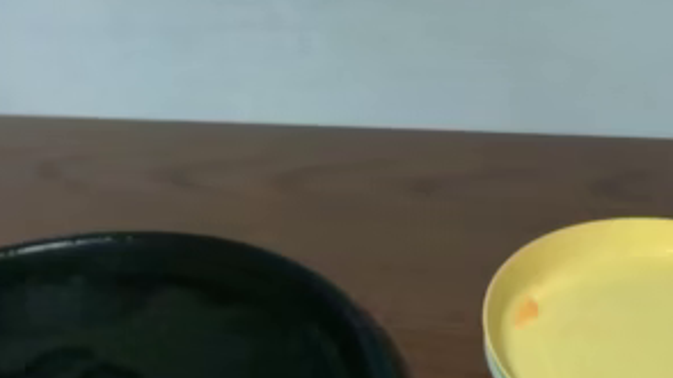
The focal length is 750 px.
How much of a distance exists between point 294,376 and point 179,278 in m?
0.114

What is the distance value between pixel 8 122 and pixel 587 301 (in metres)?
0.575

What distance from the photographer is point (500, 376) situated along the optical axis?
32.0 cm

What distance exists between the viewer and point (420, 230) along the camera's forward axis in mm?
489

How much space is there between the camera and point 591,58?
568 mm

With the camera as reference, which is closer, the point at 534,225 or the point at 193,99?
the point at 534,225

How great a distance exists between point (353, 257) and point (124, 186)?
21.1cm

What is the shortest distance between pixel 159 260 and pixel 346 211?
0.130 metres

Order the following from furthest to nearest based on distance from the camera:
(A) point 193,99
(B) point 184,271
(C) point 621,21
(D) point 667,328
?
(A) point 193,99 → (C) point 621,21 → (B) point 184,271 → (D) point 667,328

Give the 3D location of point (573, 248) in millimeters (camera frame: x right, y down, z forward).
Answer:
(131, 33, 396)

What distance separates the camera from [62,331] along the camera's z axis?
42.4 cm

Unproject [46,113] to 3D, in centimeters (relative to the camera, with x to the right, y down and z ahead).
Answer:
(-26.0, -6.8, 73.5)

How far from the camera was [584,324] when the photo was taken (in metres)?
0.363

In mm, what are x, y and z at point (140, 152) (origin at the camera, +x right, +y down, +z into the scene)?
(-156, -29, 645)

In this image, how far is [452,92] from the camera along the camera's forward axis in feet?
1.997

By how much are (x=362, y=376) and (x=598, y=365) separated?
11.3cm

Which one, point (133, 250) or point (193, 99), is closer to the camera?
point (133, 250)

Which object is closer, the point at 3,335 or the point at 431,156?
the point at 3,335

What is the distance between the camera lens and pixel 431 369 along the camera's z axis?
365 mm

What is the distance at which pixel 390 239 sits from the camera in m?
0.483

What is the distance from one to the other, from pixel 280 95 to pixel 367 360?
348 millimetres

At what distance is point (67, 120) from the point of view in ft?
2.404

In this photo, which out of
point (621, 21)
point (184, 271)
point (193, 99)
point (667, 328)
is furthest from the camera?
point (193, 99)
